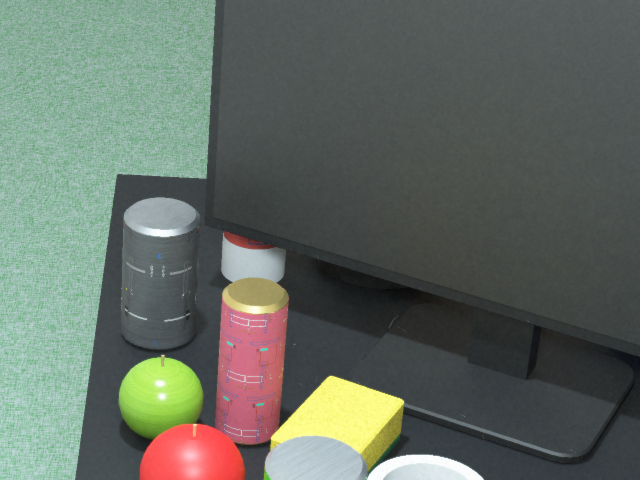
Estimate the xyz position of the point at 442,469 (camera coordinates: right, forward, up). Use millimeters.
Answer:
(98, 1559, -183)

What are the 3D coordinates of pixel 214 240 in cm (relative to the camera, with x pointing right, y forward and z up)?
(-10.2, 189.7, 0.0)

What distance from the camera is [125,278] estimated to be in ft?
5.57

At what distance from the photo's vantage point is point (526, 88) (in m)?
1.57

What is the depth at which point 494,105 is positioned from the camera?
158.9 centimetres

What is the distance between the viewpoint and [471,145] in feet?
5.30

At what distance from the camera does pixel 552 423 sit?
1.65 m

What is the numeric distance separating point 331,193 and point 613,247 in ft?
0.83

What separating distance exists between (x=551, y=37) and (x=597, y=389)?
0.33 m

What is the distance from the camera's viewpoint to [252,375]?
5.132ft

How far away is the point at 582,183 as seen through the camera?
158.4cm

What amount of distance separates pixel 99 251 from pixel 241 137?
5.215 ft

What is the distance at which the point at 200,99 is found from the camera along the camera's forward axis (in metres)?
3.81

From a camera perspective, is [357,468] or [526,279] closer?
[357,468]

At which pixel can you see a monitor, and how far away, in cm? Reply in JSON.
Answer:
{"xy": [451, 191], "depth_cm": 164.2}

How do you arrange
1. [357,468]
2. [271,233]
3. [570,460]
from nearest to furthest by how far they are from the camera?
1. [357,468]
2. [570,460]
3. [271,233]

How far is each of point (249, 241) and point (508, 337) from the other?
26.7 cm

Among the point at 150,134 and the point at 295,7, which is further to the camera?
the point at 150,134
